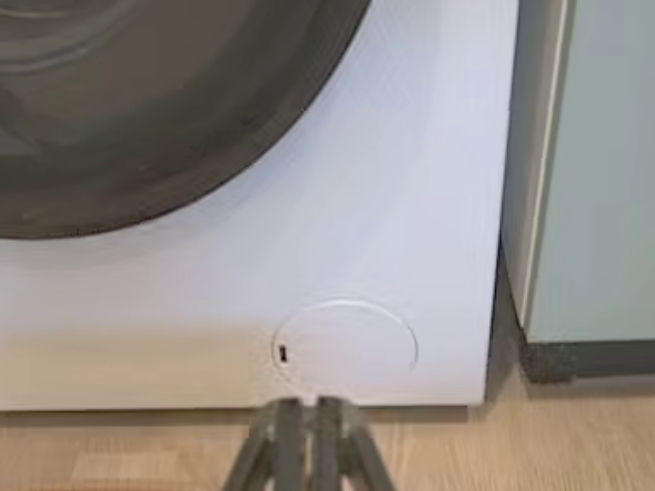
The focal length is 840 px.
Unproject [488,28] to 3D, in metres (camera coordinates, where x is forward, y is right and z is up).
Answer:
(0.502, 0.093, 0.127)

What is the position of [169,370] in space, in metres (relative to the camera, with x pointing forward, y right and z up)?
(0.677, -0.129, -0.102)

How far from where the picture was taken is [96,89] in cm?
50.4

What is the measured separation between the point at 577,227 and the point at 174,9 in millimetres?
313

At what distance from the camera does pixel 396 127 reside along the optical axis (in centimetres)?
53.8

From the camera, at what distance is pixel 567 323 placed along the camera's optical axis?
65.7 cm

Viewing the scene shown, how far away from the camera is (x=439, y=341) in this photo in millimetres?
653

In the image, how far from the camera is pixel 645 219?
597 millimetres

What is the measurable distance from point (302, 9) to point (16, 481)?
0.473m

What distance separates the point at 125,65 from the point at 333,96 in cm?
12.6

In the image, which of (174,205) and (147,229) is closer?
(174,205)

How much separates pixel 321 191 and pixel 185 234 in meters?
0.102

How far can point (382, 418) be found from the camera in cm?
72.8

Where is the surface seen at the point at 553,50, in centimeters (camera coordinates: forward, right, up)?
(52.4, 13.7, 11.9)

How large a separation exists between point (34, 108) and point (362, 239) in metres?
0.232

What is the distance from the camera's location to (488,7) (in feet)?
1.625

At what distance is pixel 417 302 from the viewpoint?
0.628 metres

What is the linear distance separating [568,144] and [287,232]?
19.6cm

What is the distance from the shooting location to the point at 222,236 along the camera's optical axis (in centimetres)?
59.0
